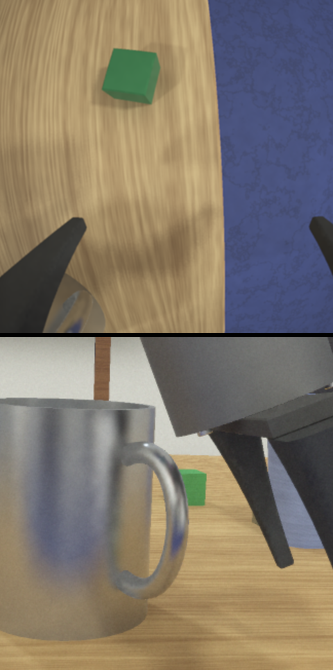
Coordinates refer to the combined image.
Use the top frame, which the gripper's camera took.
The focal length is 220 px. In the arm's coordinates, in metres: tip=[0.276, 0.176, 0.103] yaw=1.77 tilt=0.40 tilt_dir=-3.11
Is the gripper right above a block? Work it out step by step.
Block: at (132, 76)
Going straight down, the gripper lands at: (192, 198)
Gap right in the image ≈ -0.030 m
Gap up in the image ≈ 0.065 m
Image right, in the arm's axes = (cos(yaw), sin(yaw)) = (cos(1.77), sin(1.77)) = (-0.198, 0.980)
Image up, in the arm's axes = (-sin(yaw), cos(yaw)) = (-0.980, -0.198)
Move = gap right * image right + gap up * image up = -0.030 * (-0.198, 0.980) + 0.065 * (-0.980, -0.198) = (-0.058, -0.042) m
Target = tip + move = (0.276, 0.176) + (-0.058, -0.042) = (0.218, 0.134) m
Distance to move = sqrt((-0.058)^2 + (-0.042)^2) = 0.072 m
Lined up (within 0.02 m)? 0.072 >= 0.02, so no
